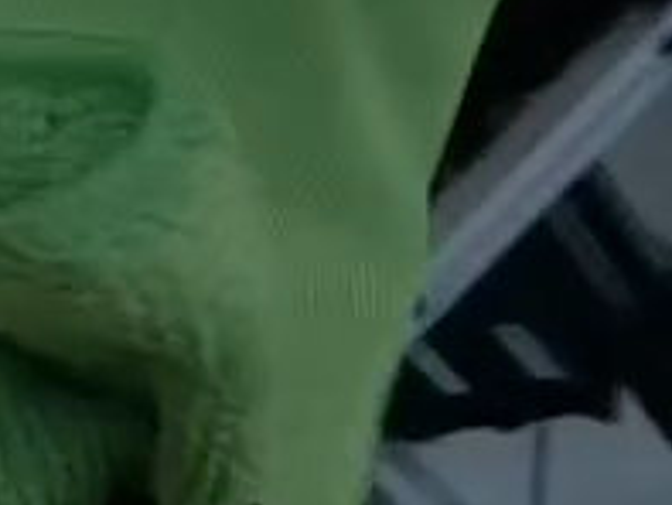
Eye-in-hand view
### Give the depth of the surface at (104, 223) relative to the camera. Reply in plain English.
Looks like 3.6 inches.

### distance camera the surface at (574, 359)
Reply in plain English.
Its depth is about 20.2 inches.

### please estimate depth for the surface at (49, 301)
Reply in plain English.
3.5 inches or so.

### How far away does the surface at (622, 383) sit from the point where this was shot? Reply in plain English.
Around 21.1 inches.

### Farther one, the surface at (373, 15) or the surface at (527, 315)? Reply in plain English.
The surface at (527, 315) is further.

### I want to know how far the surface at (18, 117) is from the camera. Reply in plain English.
The camera is 3.9 inches from the surface at (18, 117).

